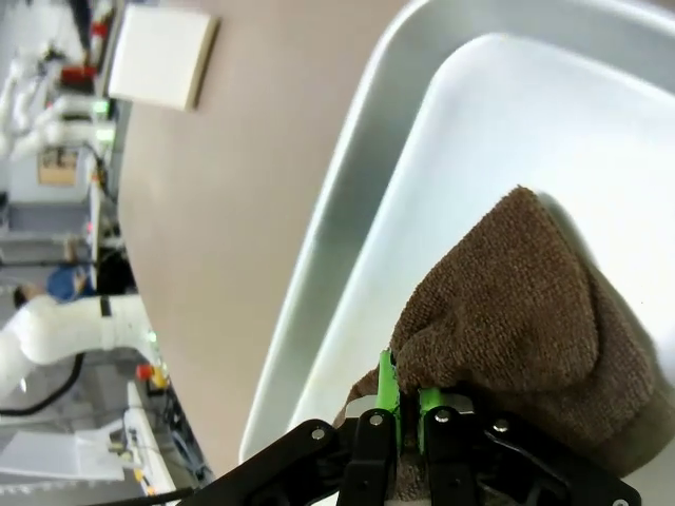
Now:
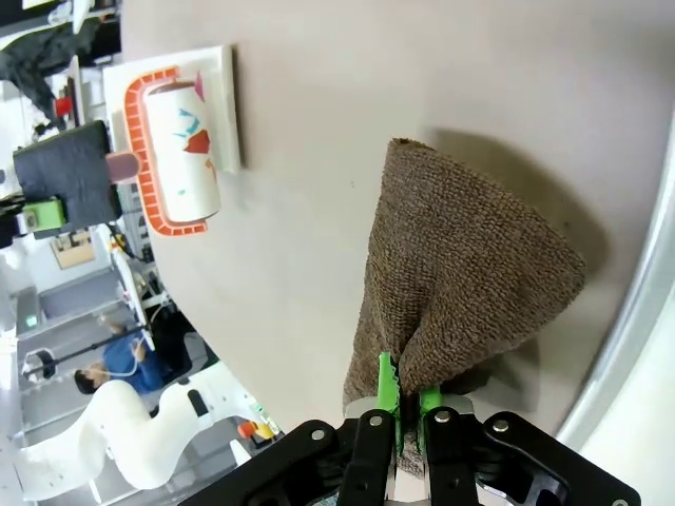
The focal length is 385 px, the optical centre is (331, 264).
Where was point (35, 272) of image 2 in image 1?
[14, 178]
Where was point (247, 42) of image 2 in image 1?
[225, 22]
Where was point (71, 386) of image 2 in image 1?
[8, 300]
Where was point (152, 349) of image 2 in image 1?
[93, 288]
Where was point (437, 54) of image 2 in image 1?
[301, 45]
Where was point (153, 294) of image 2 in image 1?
[112, 236]
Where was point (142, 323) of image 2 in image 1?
[94, 259]
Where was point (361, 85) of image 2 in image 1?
[264, 61]
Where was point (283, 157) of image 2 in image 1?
[215, 105]
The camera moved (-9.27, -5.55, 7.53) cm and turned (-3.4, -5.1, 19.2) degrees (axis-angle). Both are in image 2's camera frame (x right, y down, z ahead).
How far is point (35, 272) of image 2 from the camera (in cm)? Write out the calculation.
Same point in image 1: (14, 178)
Lens distortion: too large to triangulate
Depth ≈ 431.7 cm
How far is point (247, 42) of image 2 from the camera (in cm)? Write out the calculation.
Same point in image 1: (225, 22)
Lens distortion: too large to triangulate
Depth ≈ 24.1 cm
